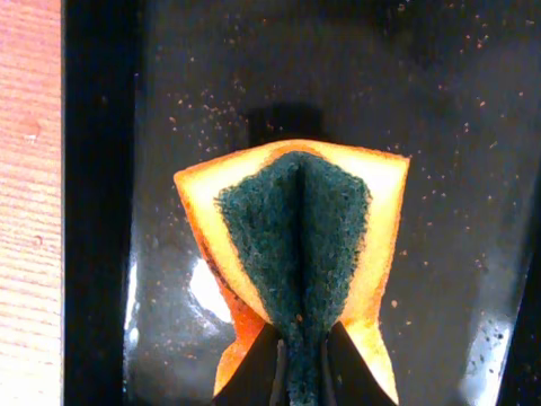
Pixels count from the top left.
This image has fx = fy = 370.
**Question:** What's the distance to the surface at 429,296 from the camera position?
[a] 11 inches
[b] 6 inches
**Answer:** b

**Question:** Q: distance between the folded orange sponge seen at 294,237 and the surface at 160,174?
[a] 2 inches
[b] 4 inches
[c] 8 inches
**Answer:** b

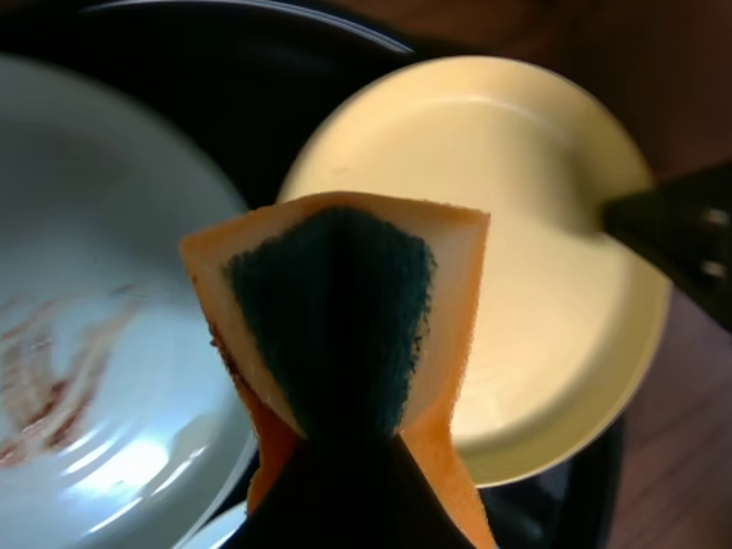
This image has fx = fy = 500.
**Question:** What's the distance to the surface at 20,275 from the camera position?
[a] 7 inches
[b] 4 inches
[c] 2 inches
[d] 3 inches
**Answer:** a

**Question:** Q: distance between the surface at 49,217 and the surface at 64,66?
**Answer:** 2 inches

